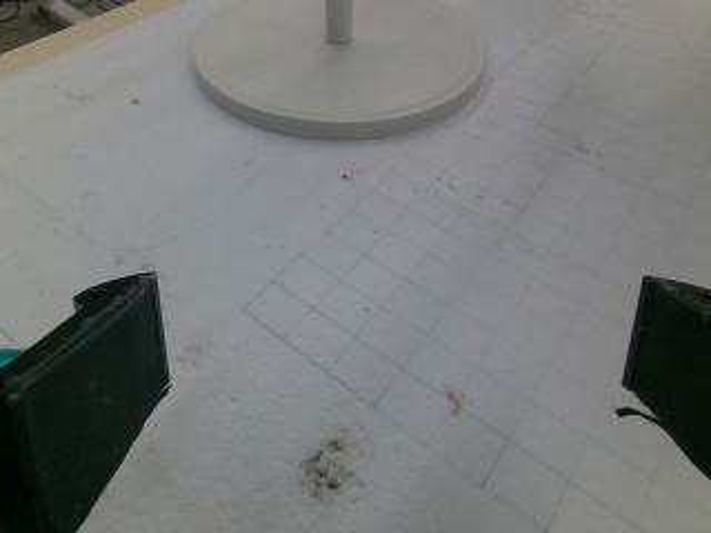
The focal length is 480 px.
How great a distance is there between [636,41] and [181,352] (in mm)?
411

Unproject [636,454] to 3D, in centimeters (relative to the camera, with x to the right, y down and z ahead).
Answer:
(10.5, 7.0, 18.0)

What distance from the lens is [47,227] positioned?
23.9 centimetres

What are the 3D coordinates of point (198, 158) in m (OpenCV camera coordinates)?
(-0.090, -0.062, 0.276)

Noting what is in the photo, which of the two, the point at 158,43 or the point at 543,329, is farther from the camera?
the point at 158,43

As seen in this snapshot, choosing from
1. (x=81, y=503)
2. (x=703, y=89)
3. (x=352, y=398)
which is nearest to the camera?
(x=81, y=503)

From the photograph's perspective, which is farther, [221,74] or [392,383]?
[221,74]

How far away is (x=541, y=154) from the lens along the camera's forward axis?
0.290m

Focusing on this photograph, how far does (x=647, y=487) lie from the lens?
0.172m

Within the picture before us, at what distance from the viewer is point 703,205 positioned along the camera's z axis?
26.7cm

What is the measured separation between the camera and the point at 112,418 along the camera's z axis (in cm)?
7.1

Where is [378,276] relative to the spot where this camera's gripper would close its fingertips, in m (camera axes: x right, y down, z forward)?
(0.003, -0.003, 0.114)

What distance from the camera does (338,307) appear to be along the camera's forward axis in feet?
0.706

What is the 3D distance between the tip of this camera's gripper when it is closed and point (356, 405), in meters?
0.087

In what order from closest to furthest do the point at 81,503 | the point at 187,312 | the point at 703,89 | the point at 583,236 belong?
the point at 81,503
the point at 187,312
the point at 583,236
the point at 703,89

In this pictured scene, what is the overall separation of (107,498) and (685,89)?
1.372 feet

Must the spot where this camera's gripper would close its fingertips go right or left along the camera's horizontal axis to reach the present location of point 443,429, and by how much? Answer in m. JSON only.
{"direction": "right", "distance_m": 0.026}

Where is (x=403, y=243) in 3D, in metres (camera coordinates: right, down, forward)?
(0.024, -0.012, 0.241)

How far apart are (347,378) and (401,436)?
0.031 m

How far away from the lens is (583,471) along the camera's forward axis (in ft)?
0.573

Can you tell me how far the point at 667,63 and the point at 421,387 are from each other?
0.338 metres

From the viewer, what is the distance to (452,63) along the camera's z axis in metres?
0.332

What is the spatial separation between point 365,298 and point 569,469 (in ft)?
0.341

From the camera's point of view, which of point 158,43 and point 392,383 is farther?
point 158,43

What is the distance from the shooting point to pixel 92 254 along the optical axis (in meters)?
0.229

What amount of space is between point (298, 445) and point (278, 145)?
6.99 inches

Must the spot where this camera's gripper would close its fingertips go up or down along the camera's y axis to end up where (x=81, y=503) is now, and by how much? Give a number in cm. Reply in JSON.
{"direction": "down", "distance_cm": 2.4}
